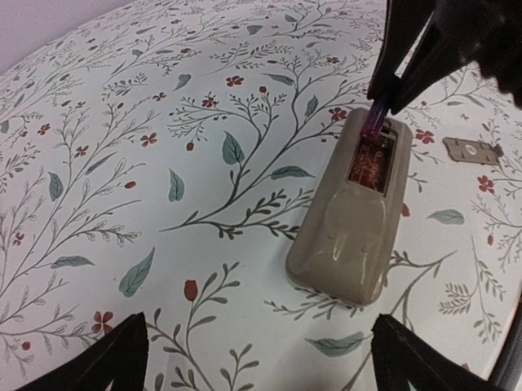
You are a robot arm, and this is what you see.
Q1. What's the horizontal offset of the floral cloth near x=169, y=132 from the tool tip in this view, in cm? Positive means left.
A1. +6.9

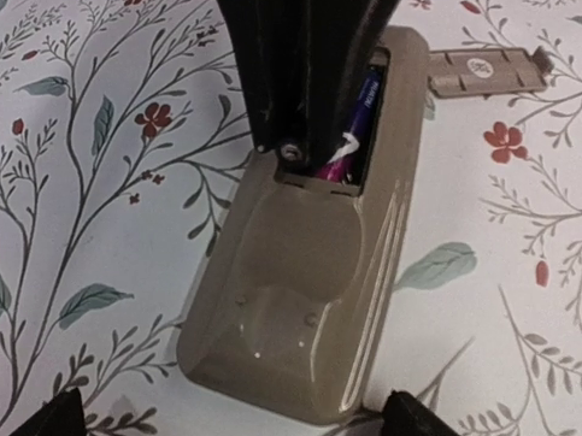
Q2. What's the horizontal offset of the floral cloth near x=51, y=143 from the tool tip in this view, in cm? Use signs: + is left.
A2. +7.4

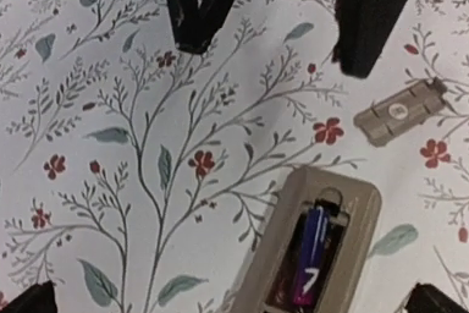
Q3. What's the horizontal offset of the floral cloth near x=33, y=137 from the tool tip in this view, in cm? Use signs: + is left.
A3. +13.5

